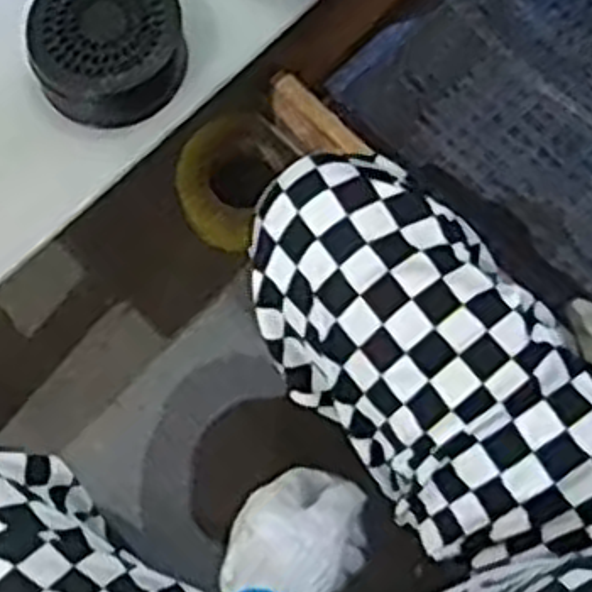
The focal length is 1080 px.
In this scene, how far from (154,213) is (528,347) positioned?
1.748ft

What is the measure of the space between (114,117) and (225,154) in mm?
391

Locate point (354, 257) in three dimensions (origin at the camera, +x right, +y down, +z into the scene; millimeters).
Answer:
(33, -23, 622)

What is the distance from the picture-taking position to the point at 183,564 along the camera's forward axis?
102.0 centimetres

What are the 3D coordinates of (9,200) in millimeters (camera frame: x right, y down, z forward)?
(-191, -63, 708)

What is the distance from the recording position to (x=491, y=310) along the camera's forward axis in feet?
2.038

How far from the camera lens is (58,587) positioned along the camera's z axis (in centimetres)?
58.1

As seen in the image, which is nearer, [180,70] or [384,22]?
[180,70]

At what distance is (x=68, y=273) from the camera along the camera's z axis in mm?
1074

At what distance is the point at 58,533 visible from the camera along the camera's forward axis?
61.3 cm

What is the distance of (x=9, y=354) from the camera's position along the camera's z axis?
1.060 m

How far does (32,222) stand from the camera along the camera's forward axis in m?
0.707

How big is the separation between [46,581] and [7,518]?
0.127 ft

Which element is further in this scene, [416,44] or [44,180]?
[416,44]

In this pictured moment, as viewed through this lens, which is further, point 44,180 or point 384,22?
point 384,22

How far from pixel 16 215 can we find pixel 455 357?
0.987ft

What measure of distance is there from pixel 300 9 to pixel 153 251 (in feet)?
1.274

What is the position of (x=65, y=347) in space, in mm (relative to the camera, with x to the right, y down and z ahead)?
(-228, 49, 1072)

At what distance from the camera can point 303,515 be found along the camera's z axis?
656mm

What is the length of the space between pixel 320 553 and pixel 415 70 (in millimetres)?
436

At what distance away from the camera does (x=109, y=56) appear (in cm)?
67.3
